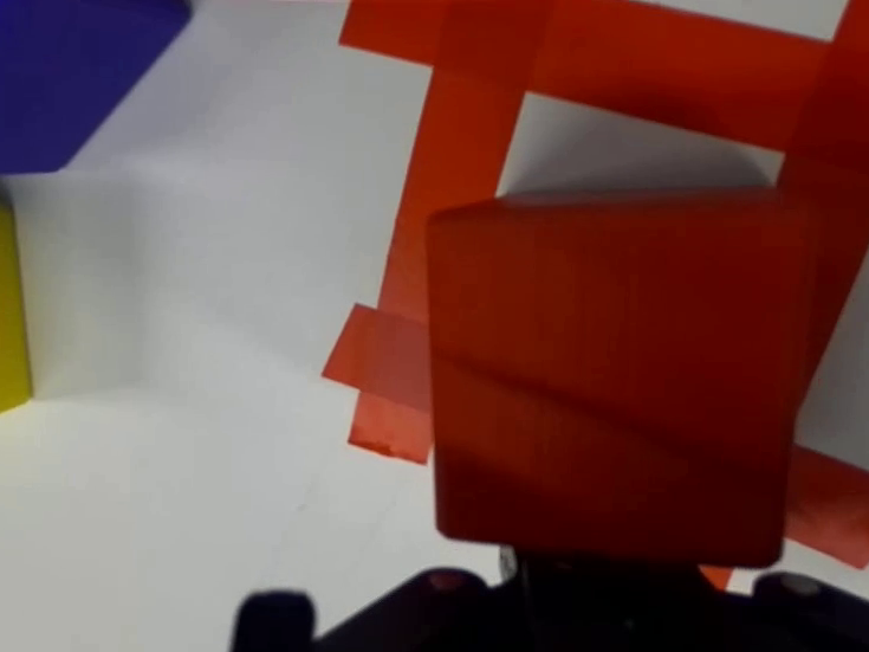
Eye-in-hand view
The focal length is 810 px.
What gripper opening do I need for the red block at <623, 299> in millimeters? 49
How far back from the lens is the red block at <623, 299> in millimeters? 105
